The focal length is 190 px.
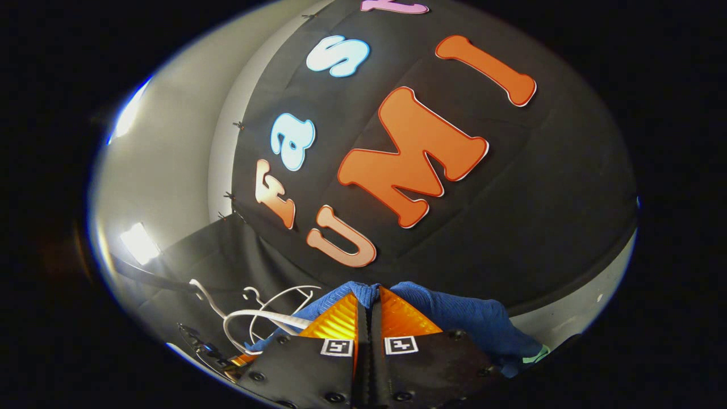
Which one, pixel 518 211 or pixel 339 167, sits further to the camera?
pixel 339 167

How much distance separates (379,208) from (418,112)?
1.169 ft

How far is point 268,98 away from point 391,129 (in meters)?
0.65

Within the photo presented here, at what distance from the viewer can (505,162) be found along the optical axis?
0.36 metres

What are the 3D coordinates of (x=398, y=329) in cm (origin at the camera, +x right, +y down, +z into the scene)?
(1.9, 7.7, 8.1)

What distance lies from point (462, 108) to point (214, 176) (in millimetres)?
1695

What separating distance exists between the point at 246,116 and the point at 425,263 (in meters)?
1.21

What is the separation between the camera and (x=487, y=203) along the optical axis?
439 millimetres

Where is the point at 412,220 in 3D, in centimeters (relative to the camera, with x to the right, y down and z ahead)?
(14.8, 4.1, 55.7)

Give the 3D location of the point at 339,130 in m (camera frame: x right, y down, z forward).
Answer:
(-0.081, -0.291, 0.538)

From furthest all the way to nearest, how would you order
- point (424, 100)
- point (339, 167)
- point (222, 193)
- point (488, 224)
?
1. point (222, 193)
2. point (339, 167)
3. point (488, 224)
4. point (424, 100)

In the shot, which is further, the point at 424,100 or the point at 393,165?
the point at 393,165

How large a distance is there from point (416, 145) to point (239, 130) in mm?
995

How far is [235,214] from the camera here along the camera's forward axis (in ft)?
3.67

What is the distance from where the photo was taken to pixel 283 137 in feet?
2.16

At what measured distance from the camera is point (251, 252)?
1.03 meters

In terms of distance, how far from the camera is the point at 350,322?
89 mm

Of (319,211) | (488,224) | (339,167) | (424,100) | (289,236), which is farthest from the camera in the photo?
(289,236)

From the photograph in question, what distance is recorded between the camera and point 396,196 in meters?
0.54

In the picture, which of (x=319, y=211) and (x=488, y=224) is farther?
(x=319, y=211)

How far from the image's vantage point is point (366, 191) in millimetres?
583

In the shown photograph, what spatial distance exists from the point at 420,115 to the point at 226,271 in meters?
1.28

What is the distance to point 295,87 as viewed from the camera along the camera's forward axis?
0.54m
